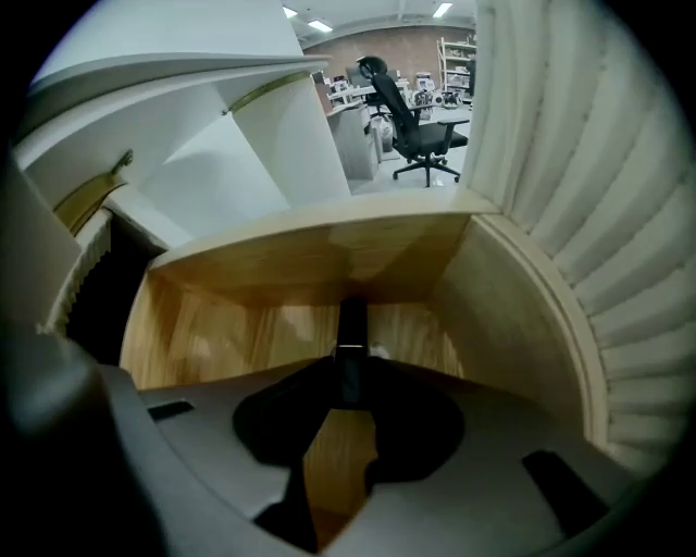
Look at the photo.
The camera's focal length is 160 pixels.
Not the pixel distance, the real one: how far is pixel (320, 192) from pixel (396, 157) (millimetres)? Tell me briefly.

It's about 1672 mm.

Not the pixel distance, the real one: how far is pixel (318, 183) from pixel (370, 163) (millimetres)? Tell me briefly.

It's about 1210 mm.

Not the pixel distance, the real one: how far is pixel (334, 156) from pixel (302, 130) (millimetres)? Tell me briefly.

It's about 166 mm.

